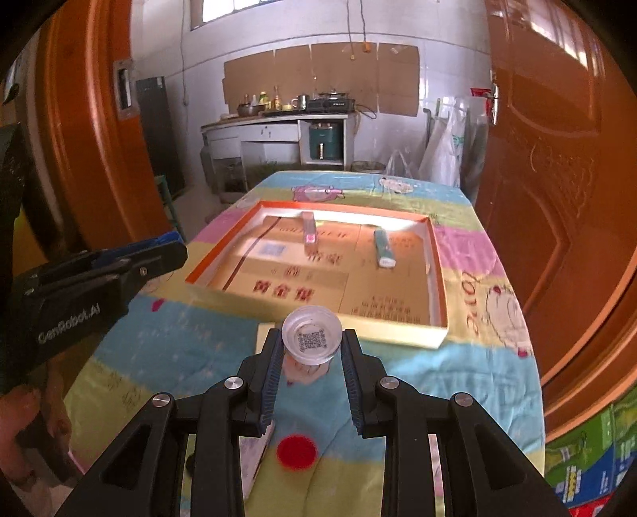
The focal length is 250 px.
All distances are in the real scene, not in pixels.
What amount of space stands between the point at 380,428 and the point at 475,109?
2153mm

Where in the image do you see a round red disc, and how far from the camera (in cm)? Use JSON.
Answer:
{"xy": [297, 452], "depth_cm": 14.9}

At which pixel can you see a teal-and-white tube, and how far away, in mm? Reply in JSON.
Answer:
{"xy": [384, 249], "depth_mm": 323}

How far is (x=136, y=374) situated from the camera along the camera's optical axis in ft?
0.666

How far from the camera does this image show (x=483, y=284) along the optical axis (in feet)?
0.936

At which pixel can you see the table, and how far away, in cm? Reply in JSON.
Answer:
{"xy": [498, 358], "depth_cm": 19.8}

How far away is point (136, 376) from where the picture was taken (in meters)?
0.201

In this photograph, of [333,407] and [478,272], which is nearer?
[333,407]

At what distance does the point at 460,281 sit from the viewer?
29.1 cm

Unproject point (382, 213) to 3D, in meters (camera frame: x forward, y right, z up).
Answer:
(0.381, 0.111, 0.095)

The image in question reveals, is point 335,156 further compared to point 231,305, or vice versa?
point 335,156

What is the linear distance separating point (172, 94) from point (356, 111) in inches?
81.90

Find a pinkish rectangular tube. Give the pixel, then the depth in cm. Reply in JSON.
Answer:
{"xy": [309, 235], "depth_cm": 35.0}

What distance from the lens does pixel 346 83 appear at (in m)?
1.576

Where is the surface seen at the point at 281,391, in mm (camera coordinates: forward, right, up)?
(201, -30, -106)

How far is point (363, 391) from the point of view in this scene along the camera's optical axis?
7.2 cm

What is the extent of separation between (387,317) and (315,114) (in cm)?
157.1

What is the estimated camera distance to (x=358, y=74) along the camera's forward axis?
1501 mm

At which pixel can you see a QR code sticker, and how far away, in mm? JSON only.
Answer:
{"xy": [311, 340], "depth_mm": 121}

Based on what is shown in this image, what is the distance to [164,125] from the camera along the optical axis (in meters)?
1.943

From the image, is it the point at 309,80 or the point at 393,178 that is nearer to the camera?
the point at 393,178

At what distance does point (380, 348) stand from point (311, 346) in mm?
131
